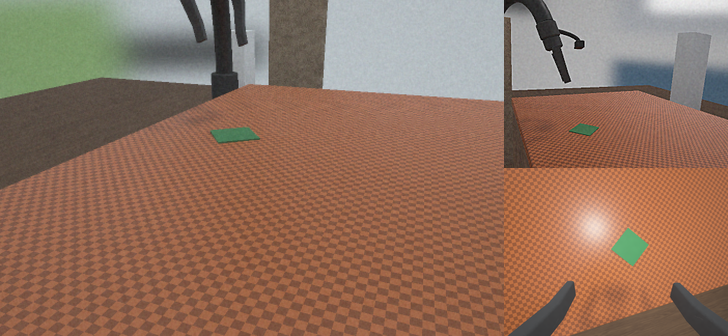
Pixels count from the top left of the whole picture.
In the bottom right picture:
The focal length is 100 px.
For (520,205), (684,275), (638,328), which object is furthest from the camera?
(638,328)

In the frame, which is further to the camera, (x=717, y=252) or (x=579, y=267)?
(x=717, y=252)

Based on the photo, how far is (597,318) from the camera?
0.858 feet

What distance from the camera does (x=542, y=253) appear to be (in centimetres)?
24.7

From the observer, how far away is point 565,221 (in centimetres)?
25.5

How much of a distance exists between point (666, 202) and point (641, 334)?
134.9 centimetres

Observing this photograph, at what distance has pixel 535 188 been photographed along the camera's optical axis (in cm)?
24.8

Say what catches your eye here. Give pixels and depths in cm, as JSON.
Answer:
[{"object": "tile", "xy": [630, 246], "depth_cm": 27.3}]

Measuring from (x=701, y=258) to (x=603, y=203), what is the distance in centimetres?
33.4

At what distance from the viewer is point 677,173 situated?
29.9cm

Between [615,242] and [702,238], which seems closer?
[615,242]

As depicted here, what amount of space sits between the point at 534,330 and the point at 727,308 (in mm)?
1998

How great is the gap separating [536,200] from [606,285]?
0.906 feet

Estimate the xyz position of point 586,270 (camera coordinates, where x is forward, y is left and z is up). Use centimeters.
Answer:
(26.0, 7.8, -5.0)

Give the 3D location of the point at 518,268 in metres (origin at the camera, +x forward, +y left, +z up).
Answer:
(0.240, 0.233, -0.039)

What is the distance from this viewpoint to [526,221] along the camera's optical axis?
244 mm

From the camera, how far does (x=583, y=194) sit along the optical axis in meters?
0.262

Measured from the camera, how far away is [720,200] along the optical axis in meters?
0.317
